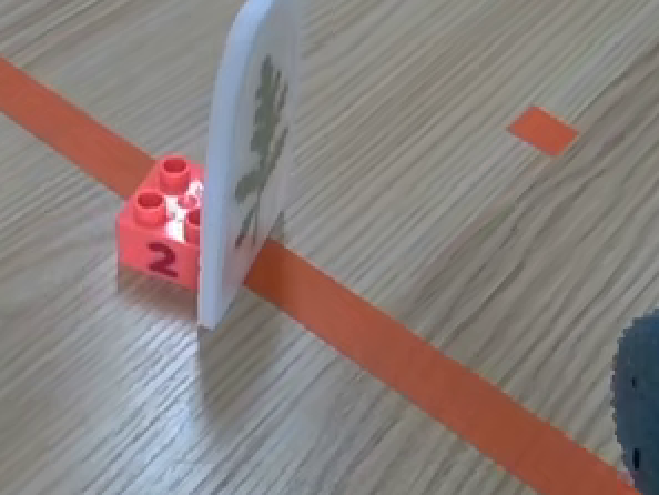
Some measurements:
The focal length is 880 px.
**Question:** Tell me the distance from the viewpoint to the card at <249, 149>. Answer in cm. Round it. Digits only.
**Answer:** 22

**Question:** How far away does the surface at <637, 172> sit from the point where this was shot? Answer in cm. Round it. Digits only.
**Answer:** 32

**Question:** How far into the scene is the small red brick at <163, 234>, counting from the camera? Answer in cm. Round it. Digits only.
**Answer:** 25

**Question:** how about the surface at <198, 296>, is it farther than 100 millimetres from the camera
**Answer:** yes

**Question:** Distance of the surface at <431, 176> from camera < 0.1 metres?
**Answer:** no

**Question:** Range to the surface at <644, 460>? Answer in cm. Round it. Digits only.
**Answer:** 11

